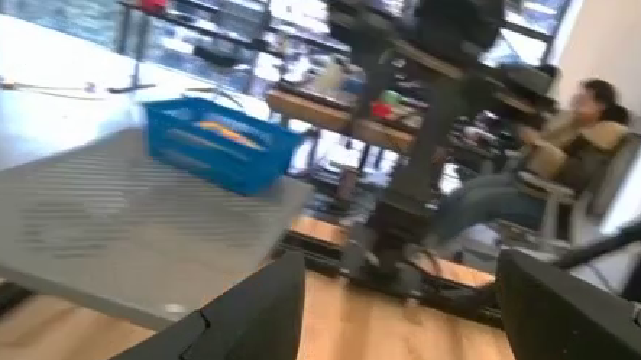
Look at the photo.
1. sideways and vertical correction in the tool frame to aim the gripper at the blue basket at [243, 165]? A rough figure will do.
0.14 m left; 0.09 m down
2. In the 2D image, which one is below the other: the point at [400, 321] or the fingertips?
the point at [400, 321]
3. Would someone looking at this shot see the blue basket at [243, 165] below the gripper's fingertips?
no
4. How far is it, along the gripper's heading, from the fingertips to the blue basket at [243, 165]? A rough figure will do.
0.37 m
